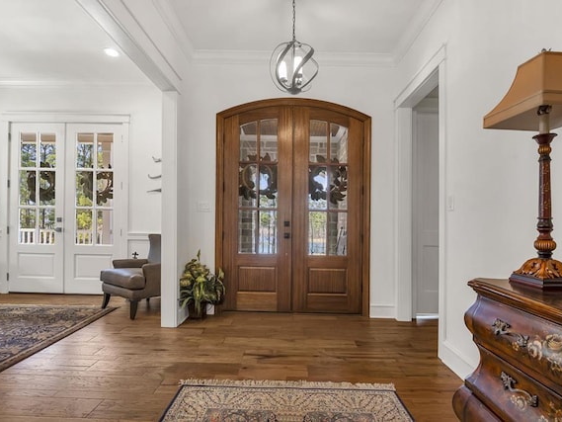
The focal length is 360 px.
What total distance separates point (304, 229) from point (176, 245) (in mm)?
1380

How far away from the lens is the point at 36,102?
16.2ft

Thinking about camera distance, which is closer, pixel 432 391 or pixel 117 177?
pixel 432 391

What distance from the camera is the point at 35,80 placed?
4.83m

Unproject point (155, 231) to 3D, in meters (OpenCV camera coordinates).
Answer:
(-1.67, 0.28, 4.85)

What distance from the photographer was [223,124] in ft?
13.3

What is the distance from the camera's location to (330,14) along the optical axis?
3.17 metres

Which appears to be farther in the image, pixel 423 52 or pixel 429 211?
pixel 429 211

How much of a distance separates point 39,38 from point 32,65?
0.88 m

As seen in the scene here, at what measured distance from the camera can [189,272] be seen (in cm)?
380

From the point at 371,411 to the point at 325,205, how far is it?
239cm

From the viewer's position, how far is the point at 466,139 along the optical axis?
94.4 inches

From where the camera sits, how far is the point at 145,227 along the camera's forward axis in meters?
4.84

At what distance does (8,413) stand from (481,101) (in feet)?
10.7

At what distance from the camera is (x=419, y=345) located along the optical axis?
305cm

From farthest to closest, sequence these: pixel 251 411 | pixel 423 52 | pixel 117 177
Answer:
pixel 117 177 → pixel 423 52 → pixel 251 411

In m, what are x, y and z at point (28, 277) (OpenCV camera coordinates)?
(-3.39, 0.89, 4.93)

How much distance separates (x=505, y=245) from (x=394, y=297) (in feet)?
6.75

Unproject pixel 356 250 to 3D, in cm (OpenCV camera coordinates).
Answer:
(84, 44, 404)

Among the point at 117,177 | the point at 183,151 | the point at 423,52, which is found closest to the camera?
the point at 423,52

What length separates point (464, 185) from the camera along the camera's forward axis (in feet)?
7.91

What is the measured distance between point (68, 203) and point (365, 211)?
3874mm

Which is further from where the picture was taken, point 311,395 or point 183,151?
point 183,151
